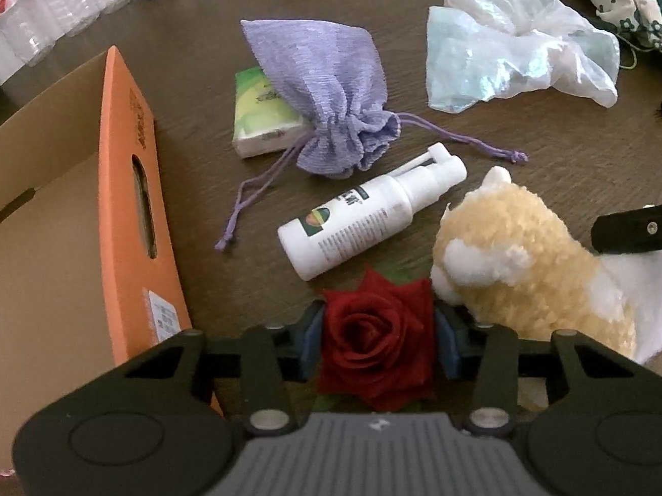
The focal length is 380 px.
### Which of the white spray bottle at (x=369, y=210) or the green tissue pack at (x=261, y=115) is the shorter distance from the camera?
The white spray bottle is closer to the camera.

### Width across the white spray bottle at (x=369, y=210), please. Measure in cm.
About 2.8 centimetres across.

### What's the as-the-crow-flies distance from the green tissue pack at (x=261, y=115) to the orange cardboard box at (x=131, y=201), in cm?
That's roughly 9.2 centimetres.

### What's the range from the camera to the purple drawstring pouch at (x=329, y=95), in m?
Looks like 0.194 metres.

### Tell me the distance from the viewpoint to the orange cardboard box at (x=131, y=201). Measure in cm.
15.1 centimetres or so.

